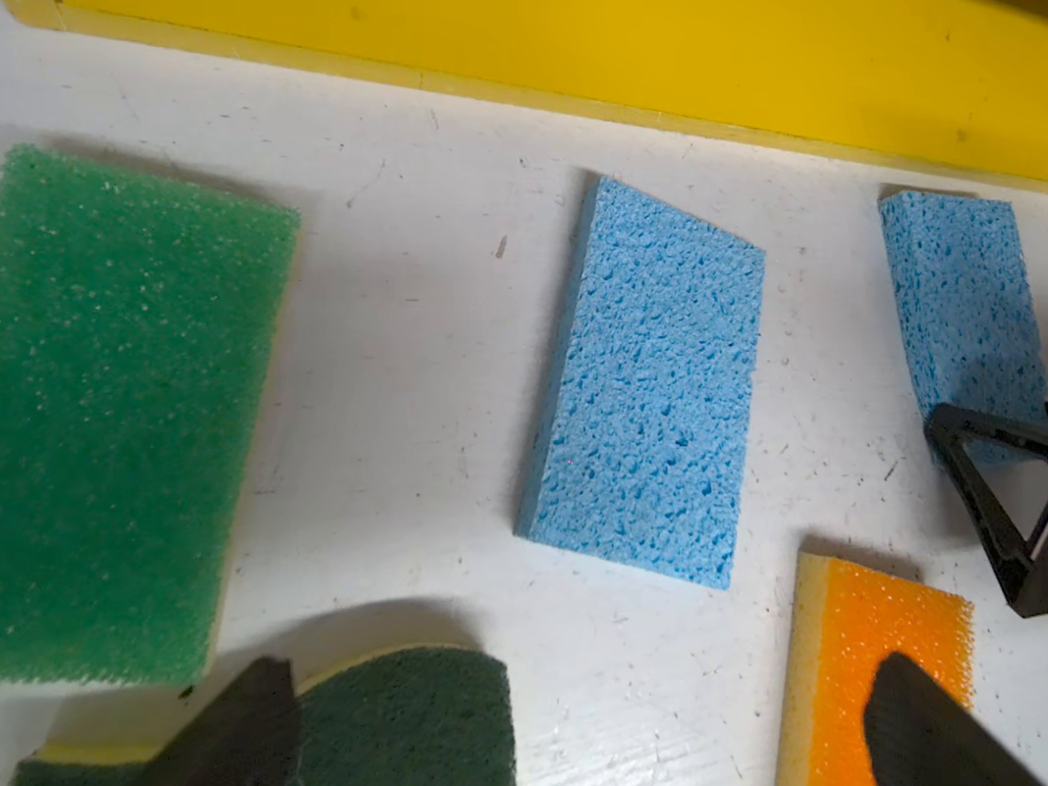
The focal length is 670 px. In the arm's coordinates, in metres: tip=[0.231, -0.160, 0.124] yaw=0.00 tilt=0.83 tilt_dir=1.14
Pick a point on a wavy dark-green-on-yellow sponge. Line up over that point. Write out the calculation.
Wavy dark-green-on-yellow sponge: at (402, 760)
Spot straight below the gripper: (406, 593)
Offset right in the image ≈ -0.004 m
Offset up in the image ≈ -0.033 m
Image right, in the arm's axes = (cos(yaw), sin(yaw)) = (cos(0.00), sin(0.00)) = (1.000, 0.000)
Image up, in the arm's axes = (-sin(yaw), cos(yaw)) = (0.000, 1.000)
Move = offset right · image right + offset up · image up = -0.004 · (1.000, 0.000) + (-0.033) · (0.000, 1.000) = (-0.004, -0.033) m
Goal = tip + move = (0.231, -0.160) + (-0.004, -0.033) = (0.227, -0.193) m
Length of the move = √((-0.004)² + (-0.033)²) = 0.033 m
Already lined up (within 0.02 m)? 0.033 ≥ 0.02, so no
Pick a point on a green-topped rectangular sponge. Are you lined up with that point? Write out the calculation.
Green-topped rectangular sponge: at (76, 424)
Spot straight below the gripper: (406, 593)
Offset right in the image ≈ -0.084 m
Offset up in the image ≈ 0.041 m
Image right, in the arm's axes = (cos(yaw), sin(yaw)) = (cos(0.00), sin(0.00)) = (1.000, 0.000)
Image up, in the arm's axes = (-sin(yaw), cos(yaw)) = (0.000, 1.000)
Move = offset right · image right + offset up · image up = -0.084 · (1.000, 0.000) + 0.041 · (0.000, 1.000) = (-0.084, 0.041) m
Goal = tip + move = (0.231, -0.160) + (-0.084, 0.041) = (0.147, -0.119) m
Length of the move = √((-0.084)² + 0.041²) = 0.093 m
Lined up (within 0.02 m)? 0.093 ≥ 0.02, so no
